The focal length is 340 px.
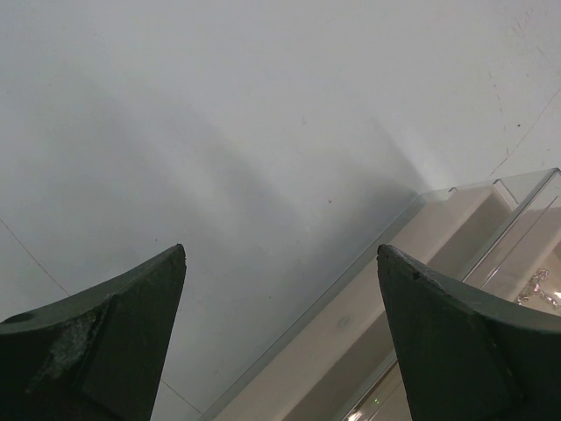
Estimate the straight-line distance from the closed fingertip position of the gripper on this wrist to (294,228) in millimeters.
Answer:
75

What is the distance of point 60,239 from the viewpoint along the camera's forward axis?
19.0 cm

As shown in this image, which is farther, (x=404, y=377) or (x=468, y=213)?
(x=468, y=213)

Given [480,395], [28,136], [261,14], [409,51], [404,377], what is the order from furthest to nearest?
1. [409,51]
2. [261,14]
3. [28,136]
4. [404,377]
5. [480,395]

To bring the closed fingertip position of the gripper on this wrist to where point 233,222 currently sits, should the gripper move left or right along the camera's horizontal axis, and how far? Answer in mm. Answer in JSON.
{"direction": "left", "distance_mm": 29}

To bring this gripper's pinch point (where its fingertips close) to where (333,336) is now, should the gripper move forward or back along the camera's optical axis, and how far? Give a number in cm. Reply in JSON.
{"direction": "forward", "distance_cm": 3.3}

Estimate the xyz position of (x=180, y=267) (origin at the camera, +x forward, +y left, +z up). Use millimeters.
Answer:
(142, 43, -22)

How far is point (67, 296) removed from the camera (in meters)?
0.190

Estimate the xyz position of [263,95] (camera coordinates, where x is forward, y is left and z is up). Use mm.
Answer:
(224, 13, 77)

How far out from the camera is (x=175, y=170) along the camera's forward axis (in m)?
0.207

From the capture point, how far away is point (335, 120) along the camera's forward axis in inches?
9.25

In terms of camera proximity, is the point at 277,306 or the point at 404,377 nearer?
the point at 404,377

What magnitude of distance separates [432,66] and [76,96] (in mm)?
244

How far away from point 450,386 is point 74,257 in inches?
7.59

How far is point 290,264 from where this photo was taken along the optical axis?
8.72 inches

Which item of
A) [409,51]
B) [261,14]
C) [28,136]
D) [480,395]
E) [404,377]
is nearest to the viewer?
[480,395]

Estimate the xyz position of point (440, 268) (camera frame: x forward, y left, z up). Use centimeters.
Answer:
(19.2, -8.8, -3.1)

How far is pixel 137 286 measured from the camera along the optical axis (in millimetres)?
101

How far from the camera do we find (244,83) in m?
0.221

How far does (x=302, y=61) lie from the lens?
231mm

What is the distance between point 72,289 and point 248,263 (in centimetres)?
10.0

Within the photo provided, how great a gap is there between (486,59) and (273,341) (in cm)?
26.9

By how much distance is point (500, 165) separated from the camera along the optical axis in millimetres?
267

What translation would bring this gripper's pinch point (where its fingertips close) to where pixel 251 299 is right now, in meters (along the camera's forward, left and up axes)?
(0.065, 0.018, -0.036)

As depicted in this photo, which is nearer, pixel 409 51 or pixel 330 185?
pixel 330 185

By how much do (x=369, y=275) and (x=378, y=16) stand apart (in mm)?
187

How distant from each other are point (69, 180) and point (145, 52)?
89mm
